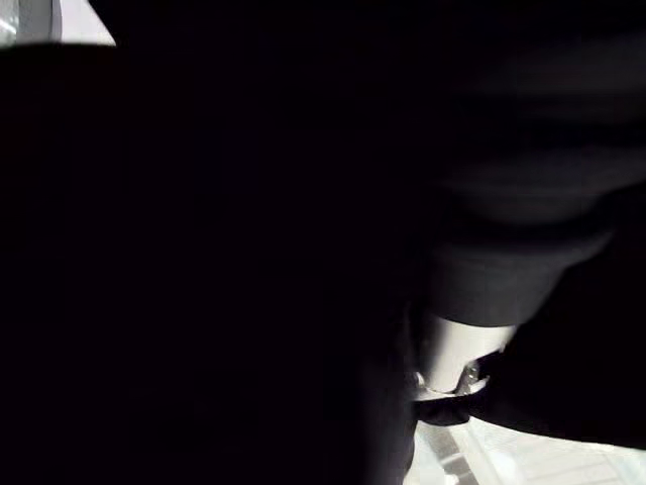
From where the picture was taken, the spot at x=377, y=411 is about 6.5 centimeters away.
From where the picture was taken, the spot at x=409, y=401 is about 7.5 centimeters away.
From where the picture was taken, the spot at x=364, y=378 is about 6.5 centimeters away.
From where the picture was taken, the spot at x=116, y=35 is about 7.7 centimeters away.
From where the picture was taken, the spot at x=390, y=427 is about 6.8 centimeters away.
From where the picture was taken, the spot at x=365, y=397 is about 6.3 centimeters away.
